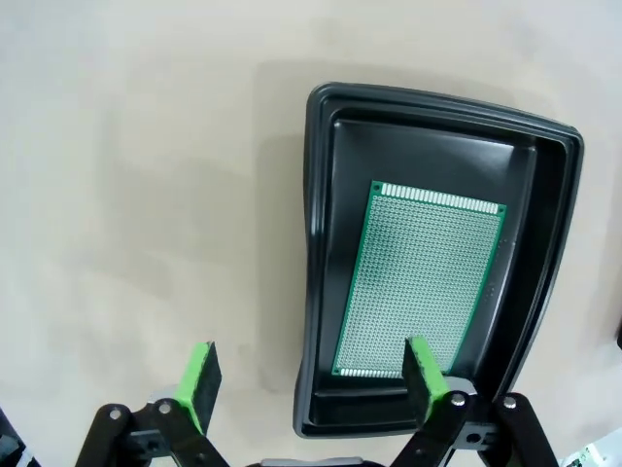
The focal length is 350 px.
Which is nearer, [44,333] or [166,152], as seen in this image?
[166,152]

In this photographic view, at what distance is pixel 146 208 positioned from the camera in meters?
0.17

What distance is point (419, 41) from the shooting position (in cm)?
14.8

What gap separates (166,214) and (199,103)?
5.8 centimetres

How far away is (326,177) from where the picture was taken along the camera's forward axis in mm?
140

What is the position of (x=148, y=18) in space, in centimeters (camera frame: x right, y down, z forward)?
(-8.0, -10.7, 13.5)

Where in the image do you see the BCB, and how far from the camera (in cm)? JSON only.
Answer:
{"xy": [423, 282], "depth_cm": 18.9}

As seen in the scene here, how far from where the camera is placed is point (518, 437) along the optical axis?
77mm

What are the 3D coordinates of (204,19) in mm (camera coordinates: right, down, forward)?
(-51, -103, 139)

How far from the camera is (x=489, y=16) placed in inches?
5.64

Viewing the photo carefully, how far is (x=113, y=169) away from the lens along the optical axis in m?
0.16

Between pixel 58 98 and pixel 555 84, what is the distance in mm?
279

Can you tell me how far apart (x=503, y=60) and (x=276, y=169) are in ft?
0.45

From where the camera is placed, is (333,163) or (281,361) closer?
(333,163)

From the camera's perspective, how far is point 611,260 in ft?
0.66

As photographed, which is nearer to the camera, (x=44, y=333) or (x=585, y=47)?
(x=585, y=47)

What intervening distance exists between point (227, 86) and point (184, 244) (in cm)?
8.3

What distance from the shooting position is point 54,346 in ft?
0.63
